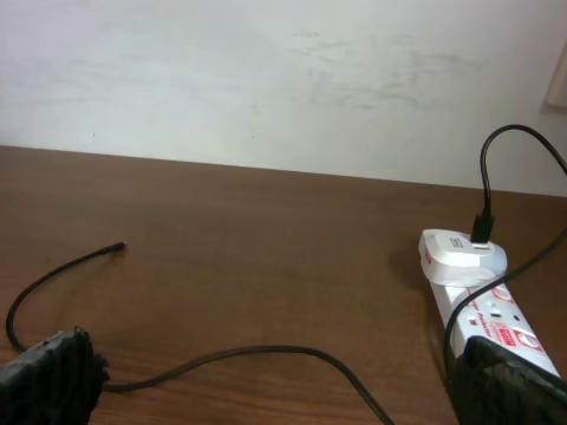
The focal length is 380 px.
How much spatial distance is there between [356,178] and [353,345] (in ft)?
1.143

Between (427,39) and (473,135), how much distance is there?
0.526ft

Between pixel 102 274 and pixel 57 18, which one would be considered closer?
pixel 102 274

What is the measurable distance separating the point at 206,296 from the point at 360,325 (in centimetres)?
14.4

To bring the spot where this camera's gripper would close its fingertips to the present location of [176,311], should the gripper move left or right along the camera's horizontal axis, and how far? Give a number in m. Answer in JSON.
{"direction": "left", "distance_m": 0.094}

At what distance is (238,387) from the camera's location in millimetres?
277

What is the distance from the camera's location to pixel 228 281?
1.246 feet

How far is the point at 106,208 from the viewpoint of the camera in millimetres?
491

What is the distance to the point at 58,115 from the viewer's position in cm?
61.7

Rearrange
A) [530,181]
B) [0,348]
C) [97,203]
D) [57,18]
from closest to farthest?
[0,348]
[97,203]
[57,18]
[530,181]

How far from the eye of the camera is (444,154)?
0.596 meters

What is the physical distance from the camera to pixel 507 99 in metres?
0.549

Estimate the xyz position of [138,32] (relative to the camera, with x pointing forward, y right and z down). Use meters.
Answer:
(0.546, -0.208, -0.260)

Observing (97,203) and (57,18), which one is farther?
(57,18)

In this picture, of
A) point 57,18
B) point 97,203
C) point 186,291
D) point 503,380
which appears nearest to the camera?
point 503,380

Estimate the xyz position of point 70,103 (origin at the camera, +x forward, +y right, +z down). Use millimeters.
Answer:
(606, -341, -175)

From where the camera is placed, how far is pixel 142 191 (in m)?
0.536

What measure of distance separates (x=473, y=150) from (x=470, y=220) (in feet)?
0.425

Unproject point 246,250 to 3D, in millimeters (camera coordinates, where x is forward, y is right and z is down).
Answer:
(429, -41, 43)

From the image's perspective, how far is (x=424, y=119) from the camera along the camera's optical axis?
57.3 centimetres

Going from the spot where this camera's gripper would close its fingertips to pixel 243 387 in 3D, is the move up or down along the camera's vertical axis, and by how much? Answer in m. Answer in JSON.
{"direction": "down", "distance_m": 0.093}

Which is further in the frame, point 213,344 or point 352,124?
point 352,124

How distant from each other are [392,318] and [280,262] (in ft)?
0.419

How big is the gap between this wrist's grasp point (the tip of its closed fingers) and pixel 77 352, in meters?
0.046

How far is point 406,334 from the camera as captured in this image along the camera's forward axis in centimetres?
33.3

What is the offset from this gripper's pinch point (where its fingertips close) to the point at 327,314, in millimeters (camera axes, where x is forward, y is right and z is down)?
(254, 41, 58)

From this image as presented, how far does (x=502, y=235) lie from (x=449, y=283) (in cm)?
19.6
